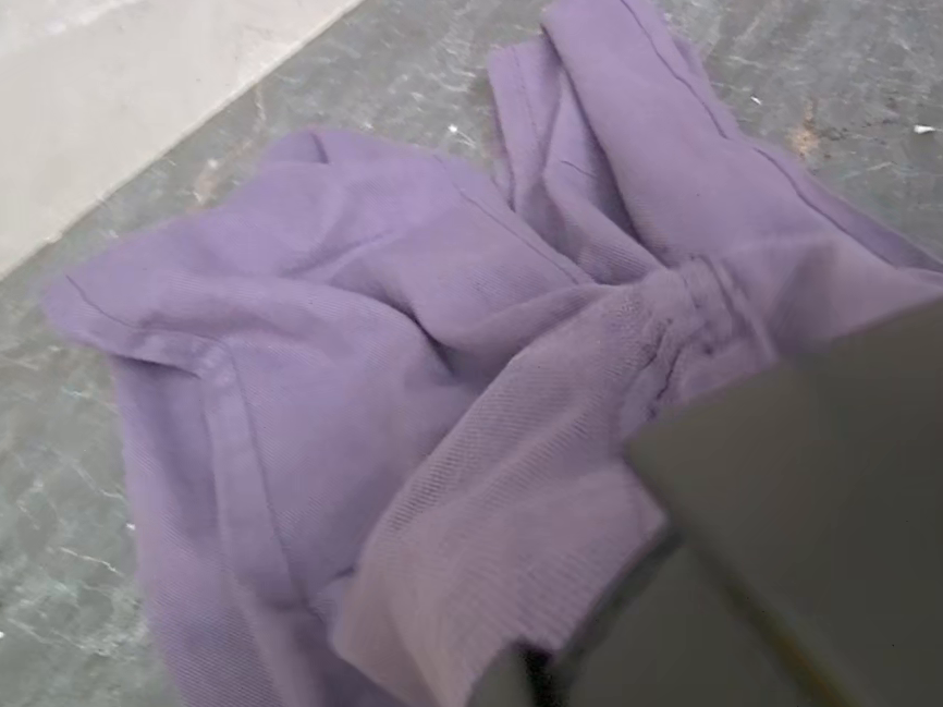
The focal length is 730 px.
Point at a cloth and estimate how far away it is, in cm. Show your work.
Position in the image: (395, 345)
Edges: (167, 663), (709, 88)
Span in pixels = √((709 - 167)² + (663 - 88)²) = 790 px
Physical span ≈ 35.2 cm
Depth = focal length · physical span / span in pixels = 730 · 35.2 / 790 = 32.5 cm
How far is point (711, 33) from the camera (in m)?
0.431
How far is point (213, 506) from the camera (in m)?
0.340
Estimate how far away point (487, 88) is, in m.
0.448
